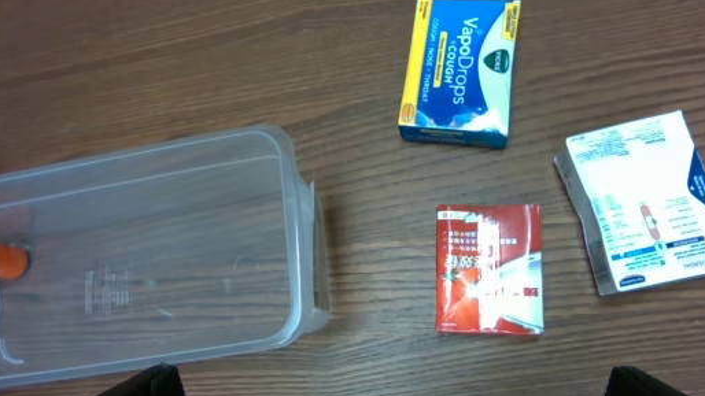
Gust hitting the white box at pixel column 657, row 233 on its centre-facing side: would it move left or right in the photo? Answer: right
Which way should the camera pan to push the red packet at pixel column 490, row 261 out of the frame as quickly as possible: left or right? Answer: left
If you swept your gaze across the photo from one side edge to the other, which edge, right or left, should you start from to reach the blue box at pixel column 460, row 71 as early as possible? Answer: right
